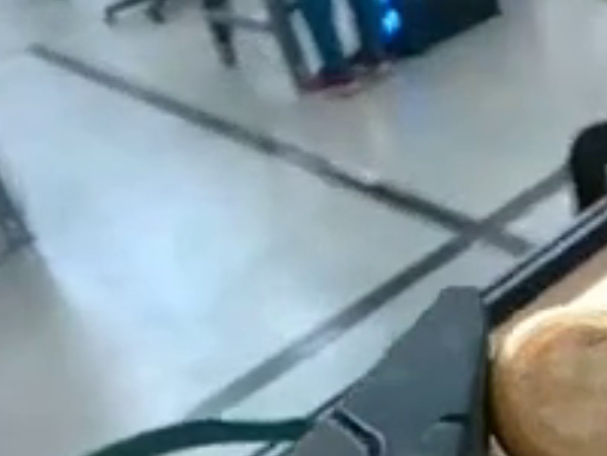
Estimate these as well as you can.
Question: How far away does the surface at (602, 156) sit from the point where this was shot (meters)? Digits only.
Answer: 0.708

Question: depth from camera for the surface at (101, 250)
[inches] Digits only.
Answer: 119.7

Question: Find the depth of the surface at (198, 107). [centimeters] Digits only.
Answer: 389.9

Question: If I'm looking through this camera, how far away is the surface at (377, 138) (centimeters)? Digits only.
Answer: 322.3

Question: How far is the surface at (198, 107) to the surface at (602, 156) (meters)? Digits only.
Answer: 3.274

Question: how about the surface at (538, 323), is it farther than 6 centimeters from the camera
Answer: Yes.

